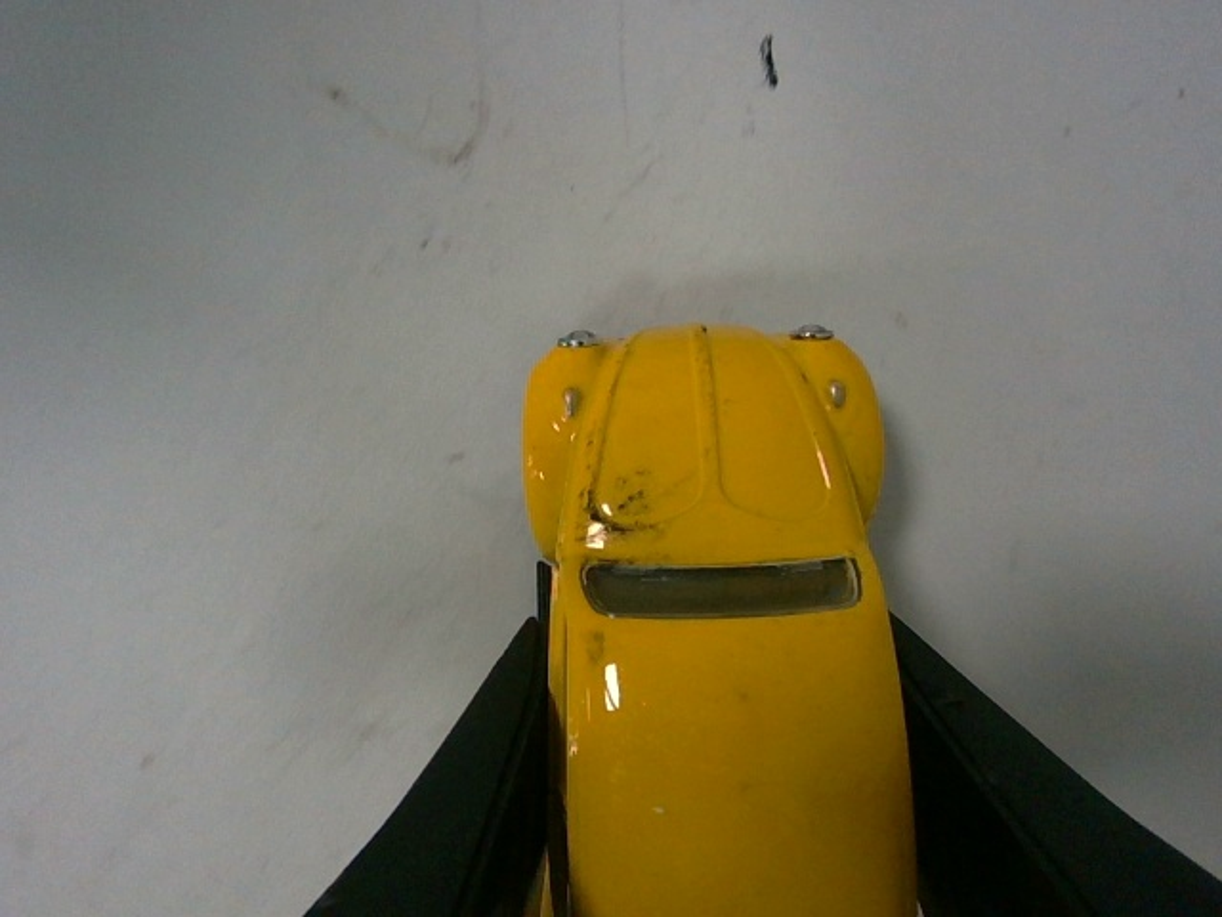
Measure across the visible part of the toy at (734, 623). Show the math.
Real size ≈ 3.7 cm
Endpoints: (548, 629), (887, 619)
Size in pixels = √((887 − 548)² + (629 − 619)²) = 339 px
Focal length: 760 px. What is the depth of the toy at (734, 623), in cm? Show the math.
Distance = focal length × real size ÷ size in pixels = 760 × 3.7 ÷ 339 = 8.3 cm
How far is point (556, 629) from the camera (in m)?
0.08
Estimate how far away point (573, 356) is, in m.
0.10
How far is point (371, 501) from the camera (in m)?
0.12
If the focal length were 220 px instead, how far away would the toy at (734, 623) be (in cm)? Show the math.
Distance = focal length × real size ÷ size in pixels = 220 × 3.7 ÷ 339 = 2.4 cm
